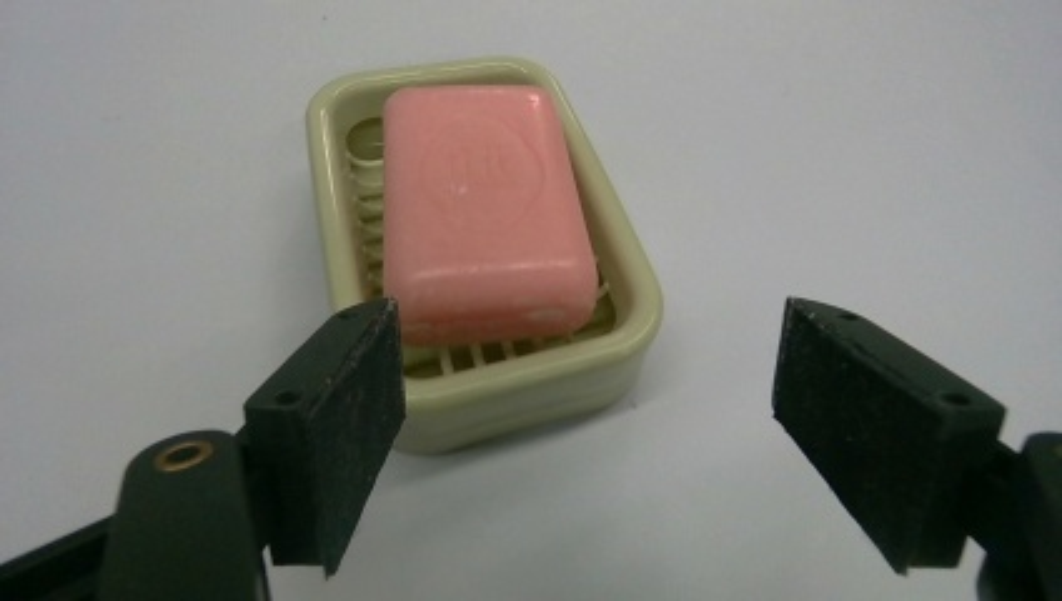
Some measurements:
Planning a pinch grasp on the pink soap bar at pixel (489, 256): how wide is it? -> Around 2.1 inches.
The soap dish at pixel (502, 386) from the pink soap bar at pixel (489, 256), distance? -> Around 1.3 inches.
